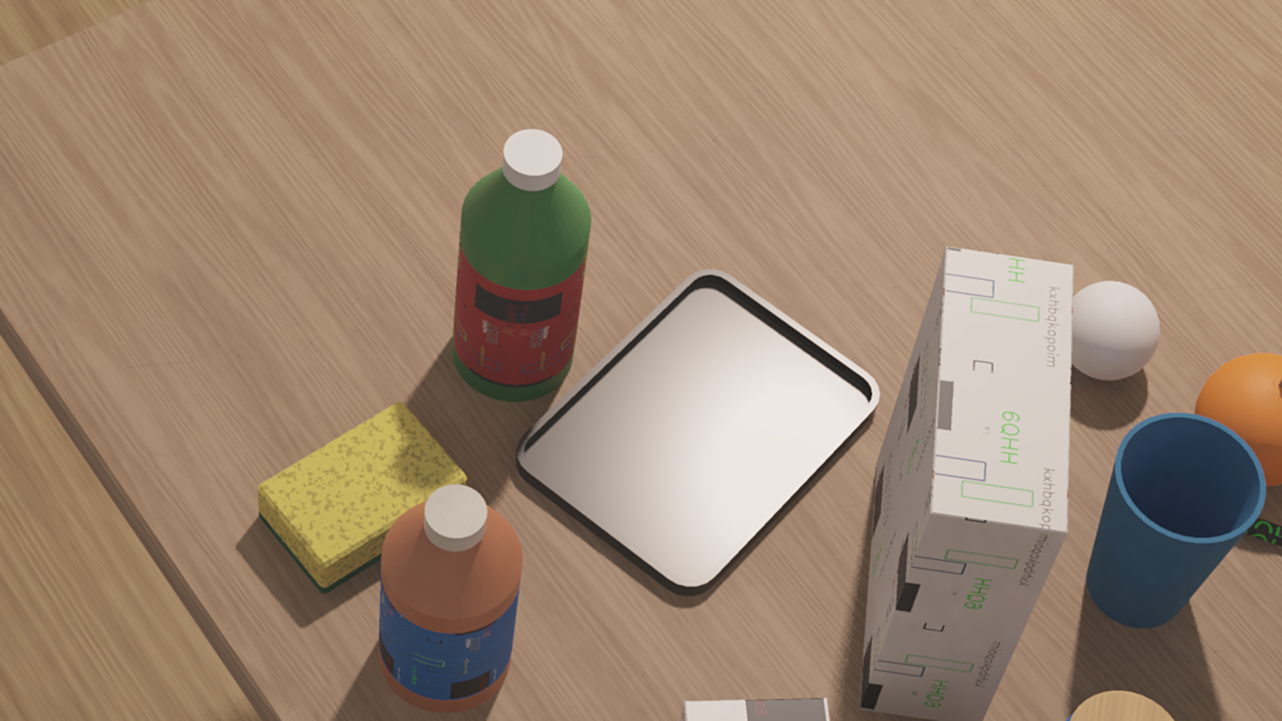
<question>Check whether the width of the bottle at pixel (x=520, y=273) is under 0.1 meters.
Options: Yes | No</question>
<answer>Yes</answer>
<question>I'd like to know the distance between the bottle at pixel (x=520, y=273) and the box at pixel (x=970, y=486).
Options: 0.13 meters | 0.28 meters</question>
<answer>0.28 meters</answer>
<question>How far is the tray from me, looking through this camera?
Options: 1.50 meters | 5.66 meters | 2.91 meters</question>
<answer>1.50 meters</answer>
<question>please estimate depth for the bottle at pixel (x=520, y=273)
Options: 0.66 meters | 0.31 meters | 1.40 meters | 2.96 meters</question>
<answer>1.40 meters</answer>
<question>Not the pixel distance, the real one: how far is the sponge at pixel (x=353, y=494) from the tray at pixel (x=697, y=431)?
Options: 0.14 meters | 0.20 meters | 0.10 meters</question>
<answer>0.20 meters</answer>
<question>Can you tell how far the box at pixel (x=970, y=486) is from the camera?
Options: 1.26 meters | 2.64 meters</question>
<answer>1.26 meters</answer>
